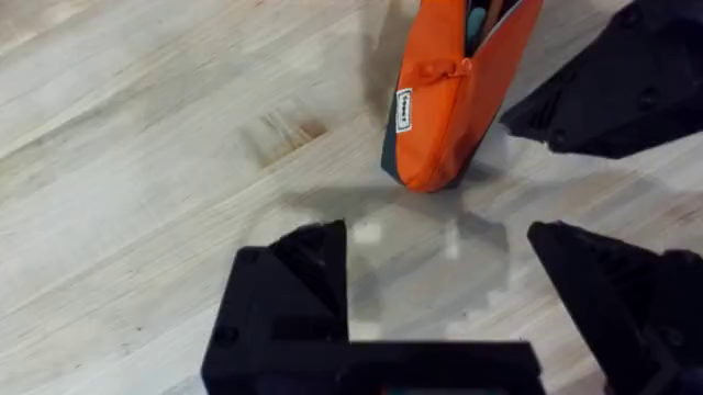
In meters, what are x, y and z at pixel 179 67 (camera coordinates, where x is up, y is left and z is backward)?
(0.132, 0.167, -0.395)

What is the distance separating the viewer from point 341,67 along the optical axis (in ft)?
1.29

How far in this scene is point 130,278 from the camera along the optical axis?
383 millimetres

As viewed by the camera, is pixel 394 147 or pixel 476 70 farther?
pixel 394 147

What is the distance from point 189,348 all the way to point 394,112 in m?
0.29

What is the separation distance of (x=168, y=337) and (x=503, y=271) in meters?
0.32

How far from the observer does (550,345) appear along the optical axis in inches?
14.83

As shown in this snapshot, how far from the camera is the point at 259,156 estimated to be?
0.39 m

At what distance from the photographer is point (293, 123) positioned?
0.39 metres

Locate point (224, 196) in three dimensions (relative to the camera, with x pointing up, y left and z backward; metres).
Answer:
(0.004, 0.120, -0.387)

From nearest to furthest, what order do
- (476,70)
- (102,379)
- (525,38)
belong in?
(476,70) < (525,38) < (102,379)

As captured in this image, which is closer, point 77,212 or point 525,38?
point 525,38

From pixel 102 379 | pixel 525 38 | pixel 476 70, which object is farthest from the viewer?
pixel 102 379

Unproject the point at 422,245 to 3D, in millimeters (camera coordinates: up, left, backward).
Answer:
(-42, -71, -383)

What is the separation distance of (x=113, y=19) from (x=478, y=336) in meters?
0.47

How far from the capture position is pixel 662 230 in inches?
15.05

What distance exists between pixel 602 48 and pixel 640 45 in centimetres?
1.5

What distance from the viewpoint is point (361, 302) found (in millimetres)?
379

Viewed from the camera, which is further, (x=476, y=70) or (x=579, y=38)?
(x=579, y=38)

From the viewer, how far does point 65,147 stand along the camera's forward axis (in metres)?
0.39

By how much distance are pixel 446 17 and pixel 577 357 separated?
12.89 inches

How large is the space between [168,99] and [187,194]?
0.10 metres

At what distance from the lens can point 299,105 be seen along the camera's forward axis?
1.284 ft
